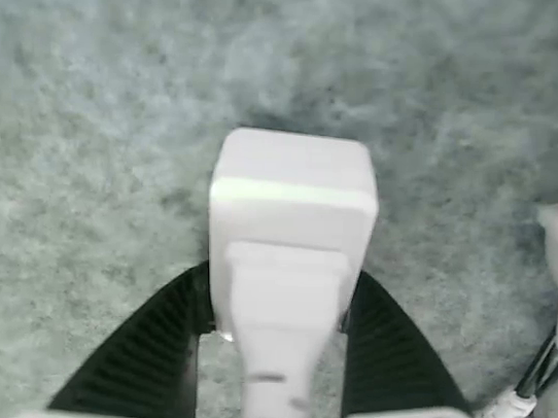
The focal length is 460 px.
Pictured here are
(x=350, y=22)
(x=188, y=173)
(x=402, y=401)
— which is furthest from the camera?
(x=188, y=173)

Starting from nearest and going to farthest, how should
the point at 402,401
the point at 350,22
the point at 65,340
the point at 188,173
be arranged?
1. the point at 402,401
2. the point at 350,22
3. the point at 188,173
4. the point at 65,340

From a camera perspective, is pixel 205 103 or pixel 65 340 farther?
pixel 65 340

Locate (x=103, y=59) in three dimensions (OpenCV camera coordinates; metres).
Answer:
(-0.042, -0.036, 0.112)

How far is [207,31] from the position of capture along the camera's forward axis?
0.108 metres

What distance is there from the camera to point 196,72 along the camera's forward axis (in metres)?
0.113

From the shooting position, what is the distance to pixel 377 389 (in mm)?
87

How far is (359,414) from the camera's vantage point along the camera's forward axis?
0.081 metres

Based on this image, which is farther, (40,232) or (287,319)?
(40,232)

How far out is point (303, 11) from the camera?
10.4cm

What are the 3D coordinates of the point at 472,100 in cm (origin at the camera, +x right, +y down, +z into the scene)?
(4.8, -2.7, 11.4)

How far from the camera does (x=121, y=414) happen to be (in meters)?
0.081

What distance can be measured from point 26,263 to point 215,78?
3.35 inches

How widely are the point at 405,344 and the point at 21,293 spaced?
0.122 metres

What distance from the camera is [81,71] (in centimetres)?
11.3

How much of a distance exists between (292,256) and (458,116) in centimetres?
5.5

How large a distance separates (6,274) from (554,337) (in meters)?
0.174

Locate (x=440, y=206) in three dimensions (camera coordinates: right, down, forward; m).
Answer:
(0.045, -0.001, 0.130)

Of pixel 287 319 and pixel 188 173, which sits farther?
pixel 188 173

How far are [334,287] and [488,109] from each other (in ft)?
0.194

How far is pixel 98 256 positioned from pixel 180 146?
0.155ft

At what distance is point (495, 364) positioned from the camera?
16.3 centimetres

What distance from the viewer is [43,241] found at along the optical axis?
141mm
